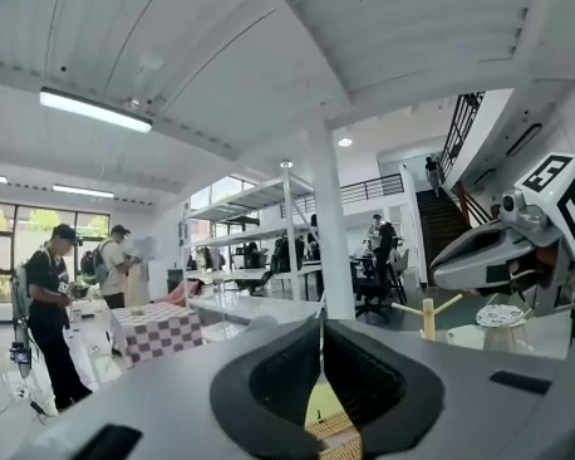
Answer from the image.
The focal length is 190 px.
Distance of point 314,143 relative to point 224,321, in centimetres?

300.7 centimetres

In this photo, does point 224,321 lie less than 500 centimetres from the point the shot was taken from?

yes

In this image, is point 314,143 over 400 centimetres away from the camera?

no

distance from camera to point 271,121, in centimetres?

234.0 centimetres

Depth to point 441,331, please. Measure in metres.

1.251 metres

